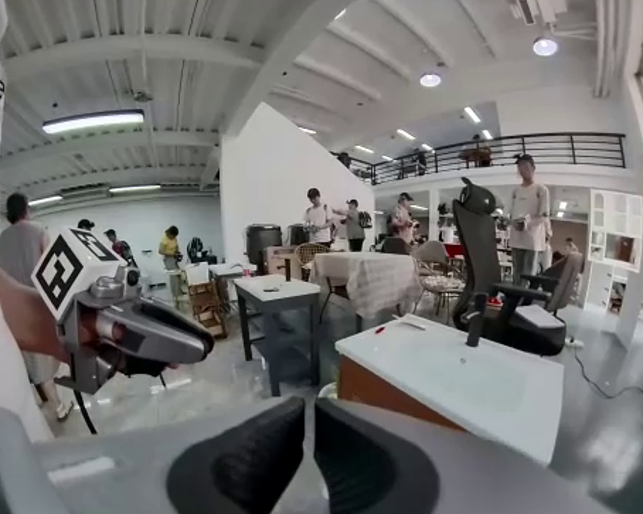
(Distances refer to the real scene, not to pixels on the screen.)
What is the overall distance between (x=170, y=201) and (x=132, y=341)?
19.965ft

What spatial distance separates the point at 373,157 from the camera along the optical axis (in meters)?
7.933

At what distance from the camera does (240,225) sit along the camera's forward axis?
10.536 ft

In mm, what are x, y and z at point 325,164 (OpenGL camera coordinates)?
(88, 2002, -4574)

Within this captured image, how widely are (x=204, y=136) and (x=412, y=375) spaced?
13.064 feet

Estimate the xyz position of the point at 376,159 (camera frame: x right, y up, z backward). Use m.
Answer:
(2.068, 3.743, -7.918)

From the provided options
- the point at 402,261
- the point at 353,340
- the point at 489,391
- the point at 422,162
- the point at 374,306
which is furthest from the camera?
the point at 422,162

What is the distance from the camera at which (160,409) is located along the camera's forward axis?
1.044m

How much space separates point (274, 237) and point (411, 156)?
5.891 m

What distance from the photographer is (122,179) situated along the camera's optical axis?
11.990 feet

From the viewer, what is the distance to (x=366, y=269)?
141.5cm

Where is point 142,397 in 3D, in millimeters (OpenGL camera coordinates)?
(-1407, -1047, -1121)

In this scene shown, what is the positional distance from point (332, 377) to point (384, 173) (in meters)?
7.464

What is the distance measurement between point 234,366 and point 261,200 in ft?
8.701

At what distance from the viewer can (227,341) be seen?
7.022ft

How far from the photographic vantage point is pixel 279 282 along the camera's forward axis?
5.511ft

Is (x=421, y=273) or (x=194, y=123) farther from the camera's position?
(x=194, y=123)

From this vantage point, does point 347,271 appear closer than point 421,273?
Yes

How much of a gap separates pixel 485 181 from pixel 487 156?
844 millimetres

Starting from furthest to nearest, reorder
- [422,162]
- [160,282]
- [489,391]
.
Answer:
[422,162]
[160,282]
[489,391]

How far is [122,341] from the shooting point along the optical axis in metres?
0.142

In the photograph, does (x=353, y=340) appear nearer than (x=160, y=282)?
Yes

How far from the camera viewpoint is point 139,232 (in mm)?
4361
